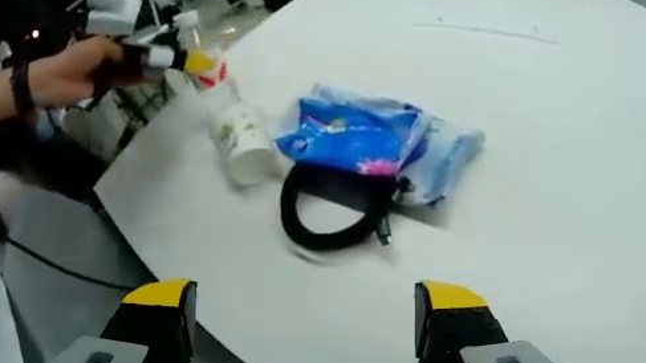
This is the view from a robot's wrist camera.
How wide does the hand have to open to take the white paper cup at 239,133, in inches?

2.2 inches

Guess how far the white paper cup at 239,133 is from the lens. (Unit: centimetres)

30.5 centimetres

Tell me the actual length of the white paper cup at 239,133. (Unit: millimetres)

99 millimetres

